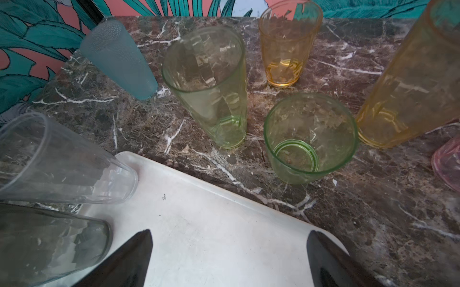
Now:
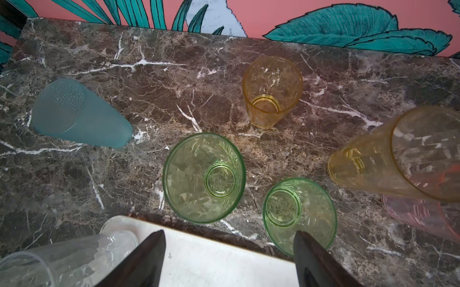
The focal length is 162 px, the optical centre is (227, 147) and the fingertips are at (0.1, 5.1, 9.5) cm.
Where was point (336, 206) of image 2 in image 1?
[365, 169]
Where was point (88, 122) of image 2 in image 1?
[120, 54]
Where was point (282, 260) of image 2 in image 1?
[289, 220]
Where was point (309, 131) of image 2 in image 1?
[333, 90]
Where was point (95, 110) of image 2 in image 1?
[128, 47]
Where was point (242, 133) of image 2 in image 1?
[258, 91]
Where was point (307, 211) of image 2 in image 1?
[324, 167]
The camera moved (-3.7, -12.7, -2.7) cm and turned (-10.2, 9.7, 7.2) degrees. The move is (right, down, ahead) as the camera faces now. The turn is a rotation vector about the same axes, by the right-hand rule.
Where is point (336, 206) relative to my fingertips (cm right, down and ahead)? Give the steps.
Same point in image 1: (365, 169)
Lens distortion: small
Corrected for the turn = (365, 169) rotated by (10.2, -9.7, -7.2) degrees = (323, 125)
Shift in y = 125 - 206 = -81 px
Pixels from centre = 125 - 147 = -22 px
Depth = (focal length * move down - pixels from centre * move ahead) / shift = (162 * (-12.7) - (-22) * (-2.7)) / (-81) = (-2057.4 - 59.4) / (-81) = -2116.8 / (-81) = 26.1 cm
Right of the camera ≈ 17.7 cm
Down from the camera ≈ 9.0 cm
From the fingertips = (right, down, depth) - fingertips = (17.7, 9.0, 26.1) - (0.1, 5.1, 9.5) = (17.6, 3.9, 16.6) cm
Between the fingers? no
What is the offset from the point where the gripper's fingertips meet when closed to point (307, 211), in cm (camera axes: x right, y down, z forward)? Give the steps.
Same point in image 1: (324, 167)
Lens distortion: small
Corrected for the turn = (324, 167) rotated by (10.2, -9.7, -7.2) degrees = (290, 128)
Shift in y = 128 - 211 = -83 px
Pixels from centre = 128 - 147 = -19 px
Depth = (focal length * move down - pixels from centre * move ahead) / shift = (162 * (-12.7) - (-19) * (-2.7)) / (-83) = (-2057.4 - 51.3) / (-83) = -2108.7 / (-83) = 25.4 cm
Right of the camera ≈ 12.5 cm
Down from the camera ≈ 9.3 cm
From the fingertips = (right, down, depth) - fingertips = (12.5, 9.3, 25.4) - (0.1, 5.1, 9.5) = (12.4, 4.2, 15.9) cm
Between the fingers? no
